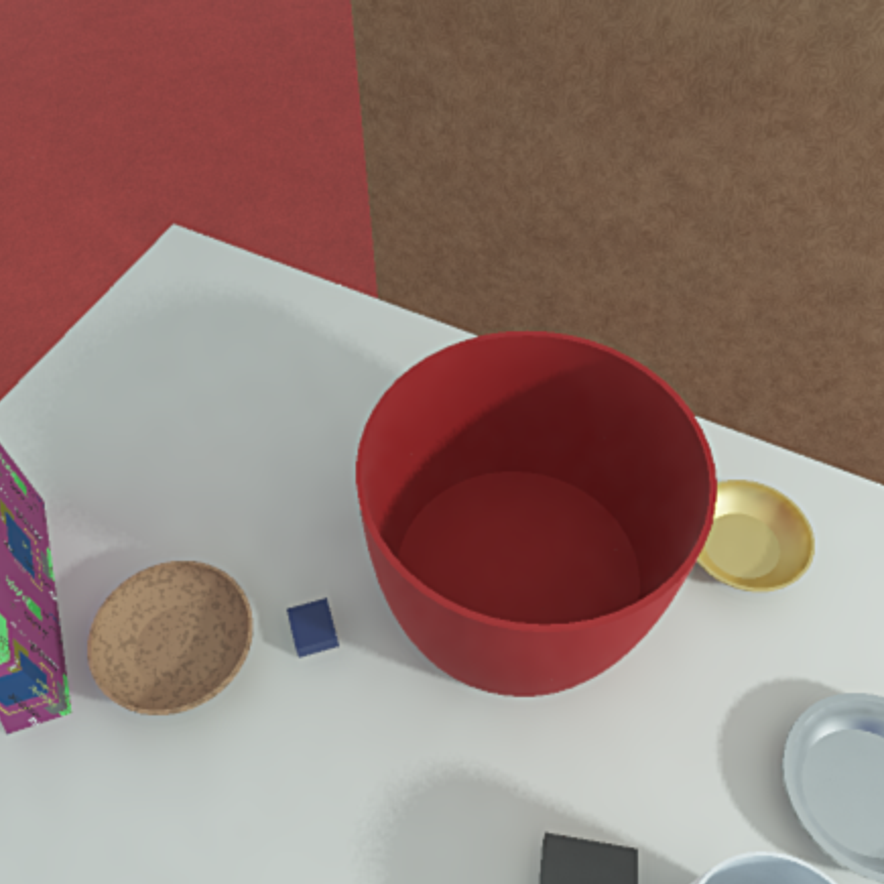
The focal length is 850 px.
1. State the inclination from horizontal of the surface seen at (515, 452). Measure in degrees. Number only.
79
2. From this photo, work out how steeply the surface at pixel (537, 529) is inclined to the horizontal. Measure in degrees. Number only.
0
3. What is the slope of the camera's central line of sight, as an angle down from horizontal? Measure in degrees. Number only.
55
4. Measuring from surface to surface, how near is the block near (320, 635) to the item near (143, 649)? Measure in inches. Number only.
0.9
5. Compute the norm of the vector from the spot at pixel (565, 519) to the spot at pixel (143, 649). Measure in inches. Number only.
11.2
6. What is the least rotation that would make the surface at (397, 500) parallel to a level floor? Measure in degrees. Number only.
81
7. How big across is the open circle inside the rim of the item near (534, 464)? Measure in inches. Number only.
7.1
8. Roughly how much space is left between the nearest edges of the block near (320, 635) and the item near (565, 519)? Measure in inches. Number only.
1.4
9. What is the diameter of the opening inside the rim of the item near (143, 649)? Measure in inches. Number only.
3.7
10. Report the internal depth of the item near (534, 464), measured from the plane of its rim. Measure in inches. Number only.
4.9
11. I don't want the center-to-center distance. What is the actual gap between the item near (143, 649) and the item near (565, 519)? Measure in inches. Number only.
3.1
